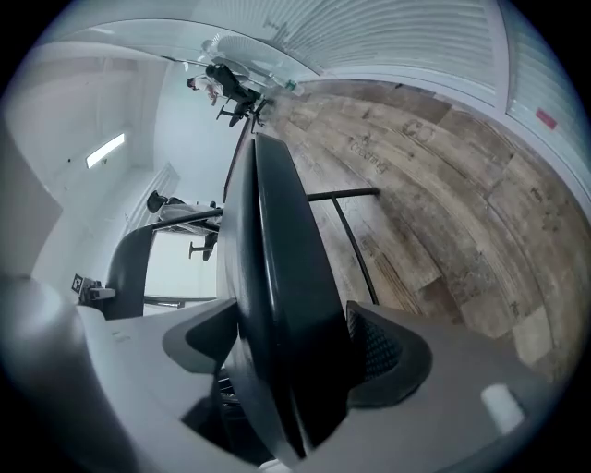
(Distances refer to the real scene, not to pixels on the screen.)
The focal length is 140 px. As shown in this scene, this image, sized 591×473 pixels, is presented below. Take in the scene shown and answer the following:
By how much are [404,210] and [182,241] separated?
416.4 cm

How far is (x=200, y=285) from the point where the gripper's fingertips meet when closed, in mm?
3450

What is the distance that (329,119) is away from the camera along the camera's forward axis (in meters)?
0.639

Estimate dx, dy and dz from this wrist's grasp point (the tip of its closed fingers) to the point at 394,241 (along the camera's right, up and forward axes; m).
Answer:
(0.308, 0.030, 0.247)

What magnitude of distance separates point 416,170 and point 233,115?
2391 millimetres

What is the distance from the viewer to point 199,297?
2.543 meters

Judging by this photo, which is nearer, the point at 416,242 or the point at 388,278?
the point at 416,242

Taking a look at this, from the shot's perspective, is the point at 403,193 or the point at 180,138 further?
the point at 180,138

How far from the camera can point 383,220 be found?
38.8cm

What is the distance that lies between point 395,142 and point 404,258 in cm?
37.3

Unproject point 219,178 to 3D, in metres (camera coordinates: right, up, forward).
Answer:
(-2.410, 1.839, 4.217)

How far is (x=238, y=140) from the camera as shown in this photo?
11.301 ft

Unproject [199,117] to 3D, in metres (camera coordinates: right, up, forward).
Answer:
(-2.391, 3.004, 2.604)

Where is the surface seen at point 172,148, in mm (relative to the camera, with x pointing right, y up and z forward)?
(-3448, 2475, 2938)

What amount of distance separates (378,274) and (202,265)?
11.731 feet

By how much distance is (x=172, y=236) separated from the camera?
2993mm

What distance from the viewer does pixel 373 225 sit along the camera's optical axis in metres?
0.415

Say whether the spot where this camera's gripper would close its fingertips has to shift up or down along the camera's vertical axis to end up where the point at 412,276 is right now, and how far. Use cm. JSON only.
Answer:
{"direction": "down", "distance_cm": 6.2}

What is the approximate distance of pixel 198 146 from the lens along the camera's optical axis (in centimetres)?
319.4

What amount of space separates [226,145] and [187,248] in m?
3.041

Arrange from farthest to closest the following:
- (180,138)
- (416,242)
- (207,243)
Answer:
(180,138)
(207,243)
(416,242)

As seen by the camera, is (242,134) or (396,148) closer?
(396,148)

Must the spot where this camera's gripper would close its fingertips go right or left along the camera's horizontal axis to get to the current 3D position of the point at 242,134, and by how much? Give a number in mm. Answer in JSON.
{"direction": "left", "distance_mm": 1369}

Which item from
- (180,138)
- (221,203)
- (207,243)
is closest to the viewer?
(207,243)

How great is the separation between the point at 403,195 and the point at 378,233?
13.7cm

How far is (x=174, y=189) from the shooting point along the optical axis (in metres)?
3.575

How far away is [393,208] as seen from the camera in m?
0.362
